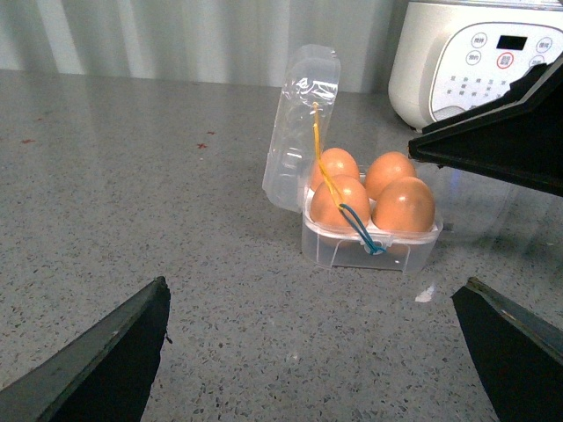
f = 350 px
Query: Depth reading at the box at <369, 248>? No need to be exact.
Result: The camera is separated from the box at <369, 248> by 0.23 metres.
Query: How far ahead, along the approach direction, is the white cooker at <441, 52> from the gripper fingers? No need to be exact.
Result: The approach-axis offset between the TCP and the white cooker at <441, 52> is 0.39 metres.
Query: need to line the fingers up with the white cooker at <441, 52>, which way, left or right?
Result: The lateral correction needed for the white cooker at <441, 52> is to the right.
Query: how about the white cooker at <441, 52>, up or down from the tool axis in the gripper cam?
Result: In the wrist camera frame, the gripper points at the white cooker at <441, 52> by going up.
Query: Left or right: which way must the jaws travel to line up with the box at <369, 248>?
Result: Measured against the claw, the box at <369, 248> lies right.
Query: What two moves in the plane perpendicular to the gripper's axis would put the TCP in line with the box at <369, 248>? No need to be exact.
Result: The in-plane displacement from the gripper axis to the box at <369, 248> amounts to 0.05 metres to the right and 0.06 metres down.
